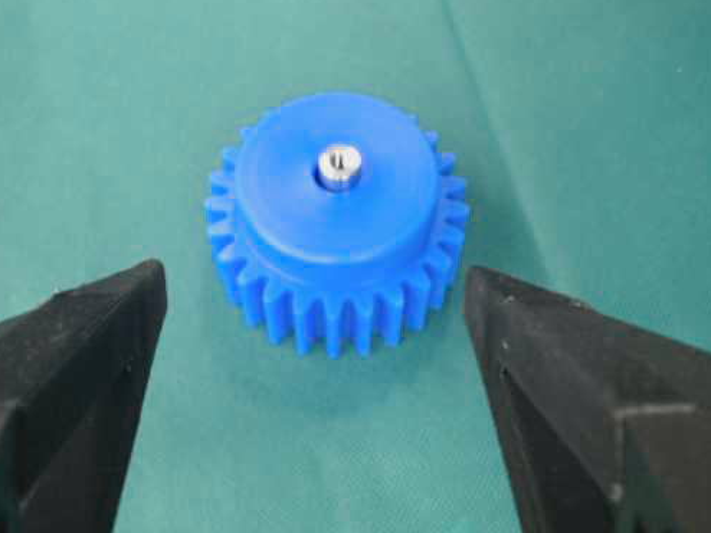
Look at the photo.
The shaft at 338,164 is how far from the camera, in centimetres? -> 26.7
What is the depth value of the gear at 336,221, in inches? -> 10.2
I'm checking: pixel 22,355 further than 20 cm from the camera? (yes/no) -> No.
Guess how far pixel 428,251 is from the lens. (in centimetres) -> 27.1
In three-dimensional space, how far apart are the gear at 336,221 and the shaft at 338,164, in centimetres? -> 1.8
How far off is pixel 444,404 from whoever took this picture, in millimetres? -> 280
